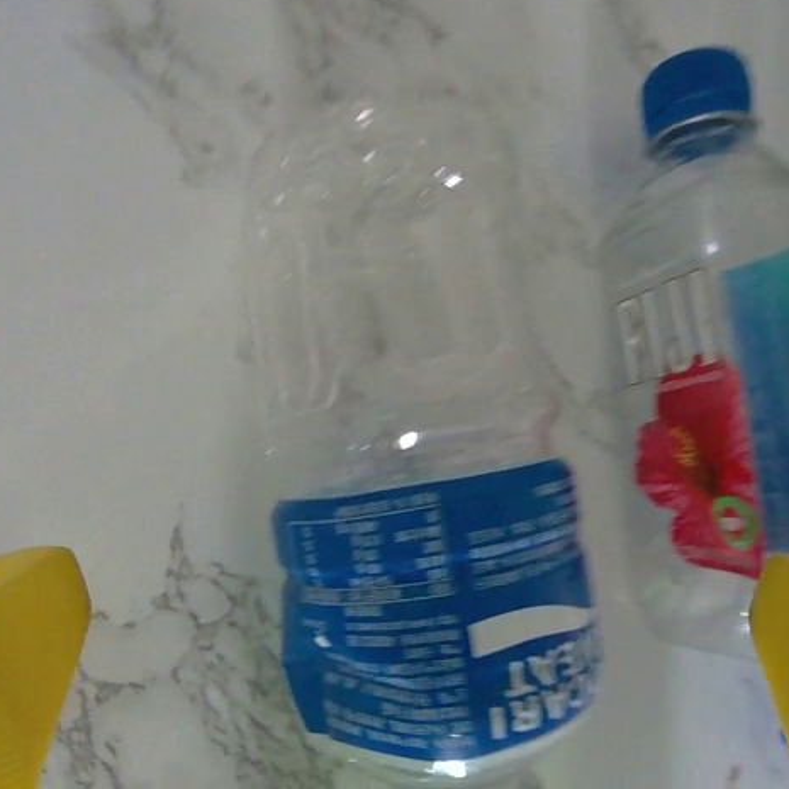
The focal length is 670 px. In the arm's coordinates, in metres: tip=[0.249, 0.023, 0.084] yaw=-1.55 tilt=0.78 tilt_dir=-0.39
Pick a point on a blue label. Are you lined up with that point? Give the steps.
Blue label: pixel (442, 643)
Where the gripper would land if lowered vertically: (381, 573)
Offset right in the picture ≈ 0.009 m
Offset up in the picture ≈ -0.011 m
Picture right, in the arm's axes = (cos(yaw), sin(yaw)) = (cos(-1.55), sin(-1.55)) = (0.021, -1.000)
Picture up, in the arm's axes = (-sin(yaw), cos(yaw)) = (1.000, 0.021)
Move = offset right × picture right + offset up × picture up = 0.009 × (0.021, -1.000) + (-0.011) × (1.000, 0.021) = (-0.011, -0.009) m
New position = tip + move = (0.249, 0.023) + (-0.011, -0.009) = (0.238, 0.014) m
Length of the move = √((-0.011)² + (-0.009)²) = 0.014 m
Lined up (within 0.02 m)? 0.014 < 0.02, so yes
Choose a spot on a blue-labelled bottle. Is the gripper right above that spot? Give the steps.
Blue-labelled bottle: pixel (750, 453)
Where the gripper would land if lowered vertically: (381, 573)
Offset right in the picture ≈ 0.089 m
Offset up in the picture ≈ 0.022 m
Picture right, in the arm's axes = (cos(yaw), sin(yaw)) = (cos(-1.55), sin(-1.55)) = (0.021, -1.000)
Picture up, in the arm's axes = (-sin(yaw), cos(yaw)) = (1.000, 0.021)
Move = offset right × picture right + offset up × picture up = 0.089 × (0.021, -1.000) + 0.022 × (1.000, 0.021) = (0.024, -0.089) m
New position = tip + move = (0.249, 0.023) + (0.024, -0.089) = (0.273, -0.066) m
Length of the move = √(0.024² + (-0.089)²) = 0.092 m
Lined up (within 0.02 m)? 0.092 ≥ 0.02, so no
